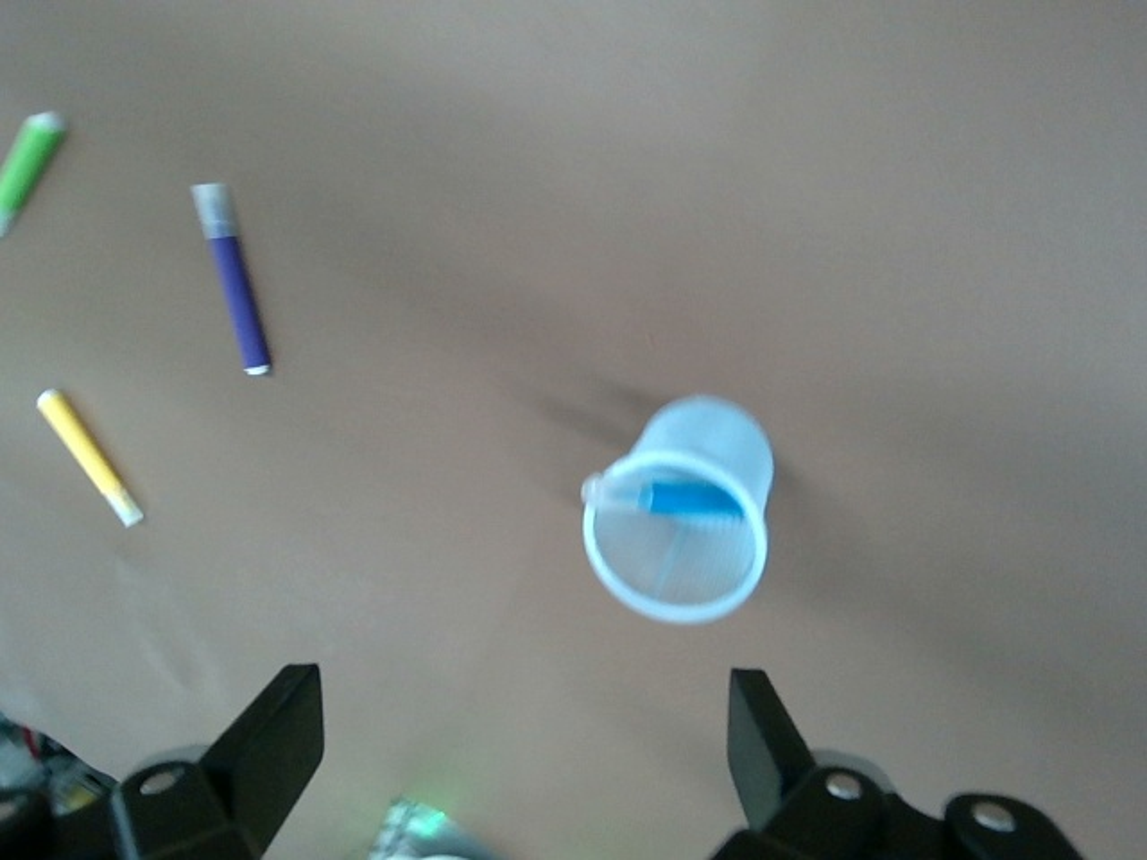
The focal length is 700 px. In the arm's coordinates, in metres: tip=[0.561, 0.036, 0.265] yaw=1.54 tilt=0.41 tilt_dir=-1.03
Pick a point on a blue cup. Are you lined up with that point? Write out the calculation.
Blue cup: at (678, 549)
Spot straight below the gripper: (712, 390)
Offset right in the image ≈ -0.010 m
Offset up in the image ≈ -0.088 m
Image right, in the arm's axes = (cos(yaw), sin(yaw)) = (cos(1.54), sin(1.54)) = (0.031, 1.000)
Image up, in the arm's axes = (-sin(yaw), cos(yaw)) = (-1.000, 0.031)
Move = offset right · image right + offset up · image up = -0.010 · (0.031, 1.000) + (-0.088) · (-1.000, 0.031) = (0.088, -0.013) m
Goal = tip + move = (0.561, 0.036) + (0.088, -0.013) = (0.649, 0.023) m
Length of the move = √(0.088² + (-0.013)²) = 0.089 m
Lined up (within 0.02 m)? 0.089 ≥ 0.02, so no
